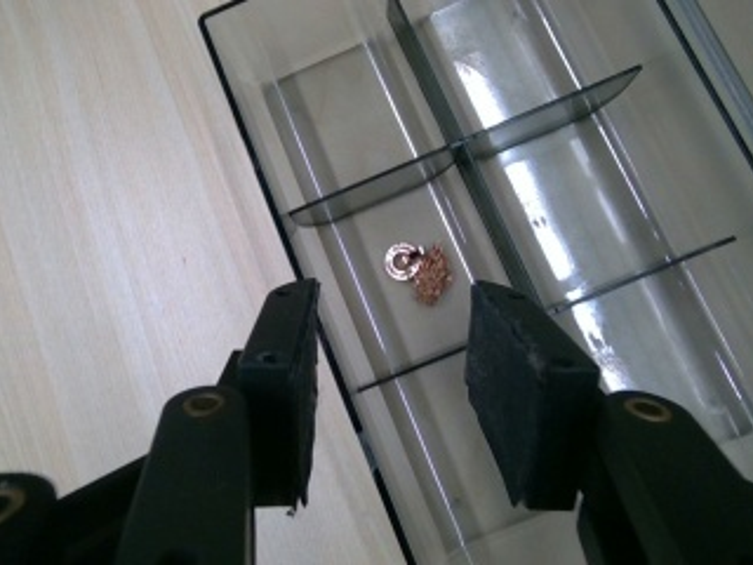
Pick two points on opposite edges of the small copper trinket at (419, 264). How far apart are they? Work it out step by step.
Real size ≈ 2.2 cm
Edges: (398, 245), (445, 288)
Size in the image = √((445 - 398)² + (288 - 245)²) = 64 px
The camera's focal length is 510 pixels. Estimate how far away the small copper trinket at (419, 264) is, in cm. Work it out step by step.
Depth = focal length × real size / size in the image = 510 × 2.2 / 64 = 17.5 cm
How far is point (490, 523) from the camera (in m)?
0.167
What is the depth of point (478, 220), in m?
0.179
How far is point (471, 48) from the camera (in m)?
0.186
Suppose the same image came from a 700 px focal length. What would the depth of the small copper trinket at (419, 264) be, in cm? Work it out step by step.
Depth = focal length × real size / size in the image = 700 × 2.2 / 64 = 24.1 cm
